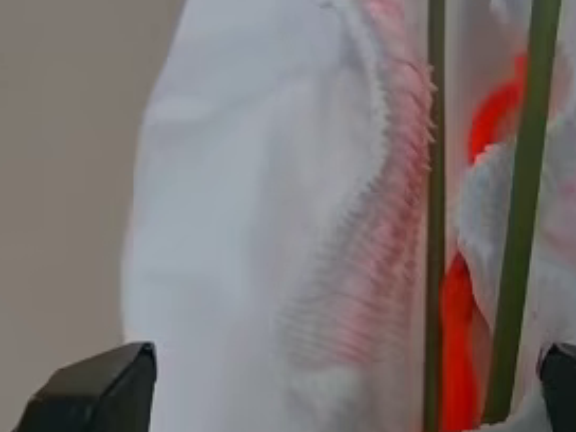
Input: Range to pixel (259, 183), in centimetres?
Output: Relative to the camera, pixel (259, 183) sits at a depth of 19.1 cm.
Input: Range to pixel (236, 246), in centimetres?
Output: Relative to the camera, pixel (236, 246) sits at a depth of 18.6 cm.
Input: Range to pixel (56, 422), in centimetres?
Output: Relative to the camera, pixel (56, 422) sits at a depth of 7.3 cm.
